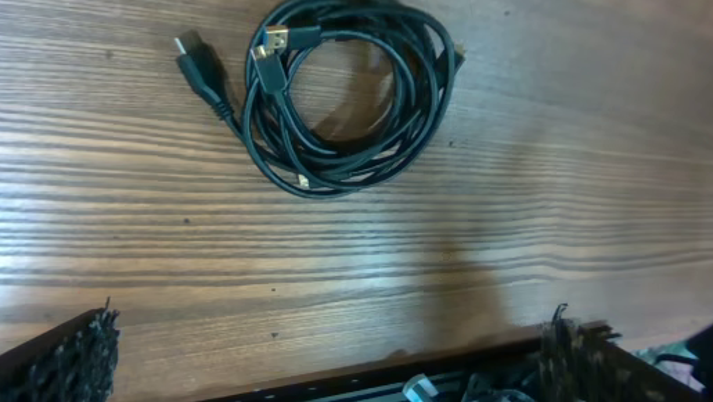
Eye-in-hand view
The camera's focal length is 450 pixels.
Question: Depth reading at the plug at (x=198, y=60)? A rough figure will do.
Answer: 0.24 meters

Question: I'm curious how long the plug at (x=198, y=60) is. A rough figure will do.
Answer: 0.05 meters

